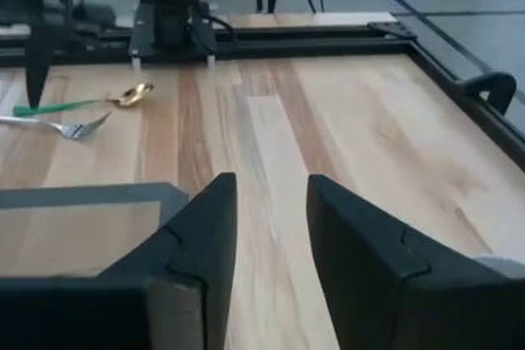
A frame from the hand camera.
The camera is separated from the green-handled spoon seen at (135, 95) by 0.54 m.
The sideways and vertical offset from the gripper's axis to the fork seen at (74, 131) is 0.19 m to the left and 0.12 m down.
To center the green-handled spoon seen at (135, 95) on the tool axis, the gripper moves 0.14 m to the left and 0.10 m down.
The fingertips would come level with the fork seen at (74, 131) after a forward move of 0.34 m.
